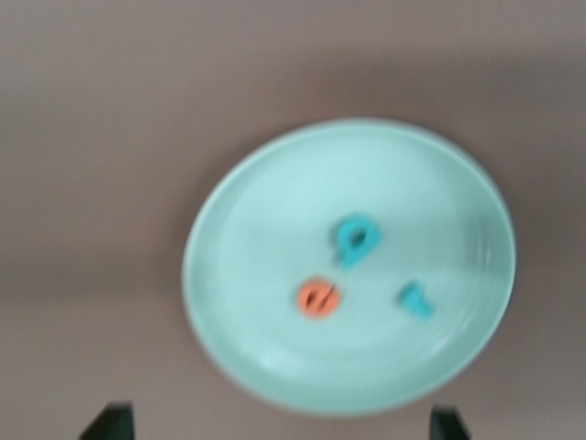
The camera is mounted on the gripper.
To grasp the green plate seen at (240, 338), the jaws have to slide left.
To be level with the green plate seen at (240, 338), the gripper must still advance 6 in.
